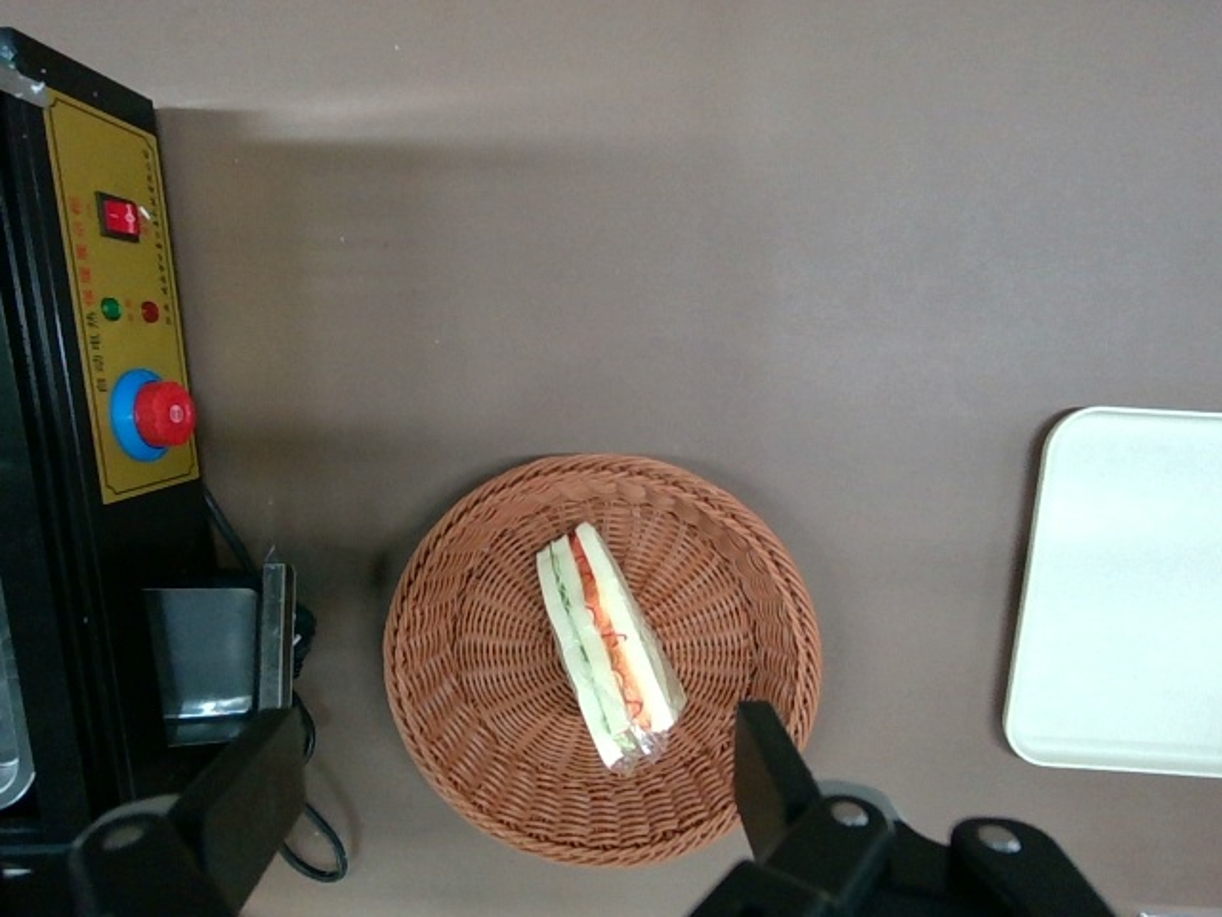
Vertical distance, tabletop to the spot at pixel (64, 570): 0.139 m
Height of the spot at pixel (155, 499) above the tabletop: 0.065 m
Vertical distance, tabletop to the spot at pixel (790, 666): 0.046 m
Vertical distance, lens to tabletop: 0.517 m
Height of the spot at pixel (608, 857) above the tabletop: 0.052 m
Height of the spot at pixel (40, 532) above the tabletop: 0.150 m
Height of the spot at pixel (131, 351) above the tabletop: 0.071 m
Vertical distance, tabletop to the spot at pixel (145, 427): 0.085 m
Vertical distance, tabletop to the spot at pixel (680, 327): 0.000 m
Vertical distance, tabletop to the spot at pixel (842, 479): 0.000 m
